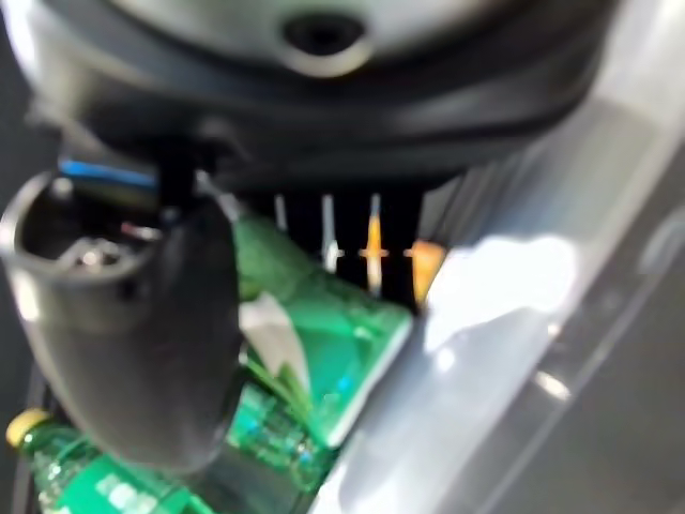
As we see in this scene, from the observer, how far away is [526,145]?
6.1 centimetres

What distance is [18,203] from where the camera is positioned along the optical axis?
56 millimetres

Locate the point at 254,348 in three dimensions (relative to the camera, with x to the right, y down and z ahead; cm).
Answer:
(-2.4, 2.2, 9.0)

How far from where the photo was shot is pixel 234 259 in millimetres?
73

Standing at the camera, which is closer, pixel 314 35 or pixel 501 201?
pixel 314 35

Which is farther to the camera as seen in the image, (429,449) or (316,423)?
(429,449)

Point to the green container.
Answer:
(343, 354)

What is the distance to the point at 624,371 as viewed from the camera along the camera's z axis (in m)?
0.192

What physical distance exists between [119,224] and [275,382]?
57 millimetres

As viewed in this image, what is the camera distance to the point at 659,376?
196mm

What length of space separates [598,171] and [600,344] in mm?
106

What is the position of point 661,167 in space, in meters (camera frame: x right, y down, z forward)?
(0.140, -0.044, 0.139)

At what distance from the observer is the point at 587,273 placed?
13.9 cm

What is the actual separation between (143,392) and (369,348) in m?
0.056

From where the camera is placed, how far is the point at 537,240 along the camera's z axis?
0.432 feet

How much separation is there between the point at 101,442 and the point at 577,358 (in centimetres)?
21.2

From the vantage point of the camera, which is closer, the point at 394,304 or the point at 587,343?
the point at 394,304

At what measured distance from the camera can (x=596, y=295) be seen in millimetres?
164
